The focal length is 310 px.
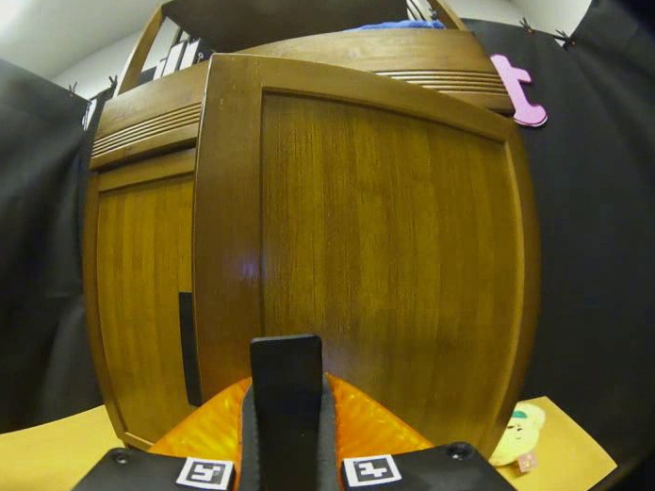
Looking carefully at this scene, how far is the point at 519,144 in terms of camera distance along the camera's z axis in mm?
243

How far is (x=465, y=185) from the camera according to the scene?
0.704 feet

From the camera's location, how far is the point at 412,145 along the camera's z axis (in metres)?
0.201

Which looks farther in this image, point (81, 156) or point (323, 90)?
point (81, 156)

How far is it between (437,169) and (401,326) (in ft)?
0.420

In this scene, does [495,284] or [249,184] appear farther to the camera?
[495,284]

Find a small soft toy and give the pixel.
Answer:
(516, 444)

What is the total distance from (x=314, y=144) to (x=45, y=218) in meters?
1.120

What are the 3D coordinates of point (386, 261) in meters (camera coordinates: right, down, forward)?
(0.038, 0.011, 0.190)

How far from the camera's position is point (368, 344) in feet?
0.598

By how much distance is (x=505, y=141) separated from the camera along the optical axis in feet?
0.781

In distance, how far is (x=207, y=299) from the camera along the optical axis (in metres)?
0.153

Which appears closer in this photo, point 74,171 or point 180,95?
point 180,95

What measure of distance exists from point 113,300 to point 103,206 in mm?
162

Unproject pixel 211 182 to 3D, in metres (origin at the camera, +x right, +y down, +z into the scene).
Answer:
(-0.064, -0.040, 0.157)

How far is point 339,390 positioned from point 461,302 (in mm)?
126

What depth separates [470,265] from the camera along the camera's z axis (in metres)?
0.212

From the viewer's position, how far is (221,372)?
0.493ft
